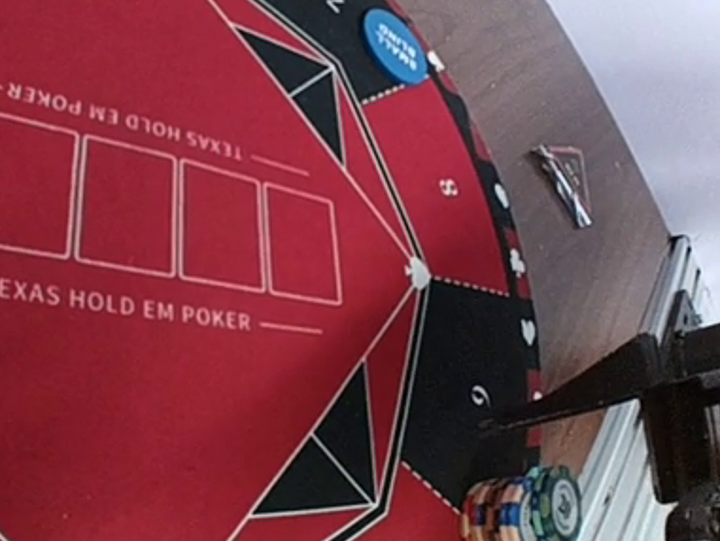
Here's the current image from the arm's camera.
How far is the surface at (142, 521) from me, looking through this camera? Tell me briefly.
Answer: I'd say 7 inches.
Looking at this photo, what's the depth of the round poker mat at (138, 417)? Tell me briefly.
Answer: 7 inches, roughly.
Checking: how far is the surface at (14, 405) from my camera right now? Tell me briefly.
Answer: Roughly 6 inches.
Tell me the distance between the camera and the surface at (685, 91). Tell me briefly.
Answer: 24 inches from the camera.
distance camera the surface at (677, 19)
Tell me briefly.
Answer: I'd estimate 22 inches.
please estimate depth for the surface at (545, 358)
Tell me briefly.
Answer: It's about 14 inches away.
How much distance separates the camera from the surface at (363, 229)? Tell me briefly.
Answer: Estimated at 11 inches.
